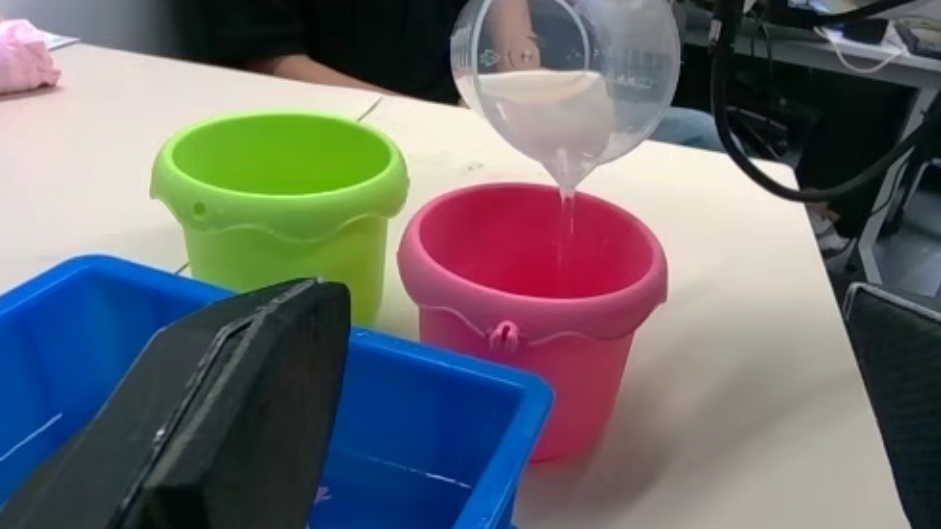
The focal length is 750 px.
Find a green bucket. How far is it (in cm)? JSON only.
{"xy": [263, 207], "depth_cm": 31.8}
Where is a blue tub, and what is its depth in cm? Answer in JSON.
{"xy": [437, 428], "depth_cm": 26.5}
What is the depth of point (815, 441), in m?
0.370
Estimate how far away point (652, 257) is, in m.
0.316
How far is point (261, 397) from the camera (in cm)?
6.8
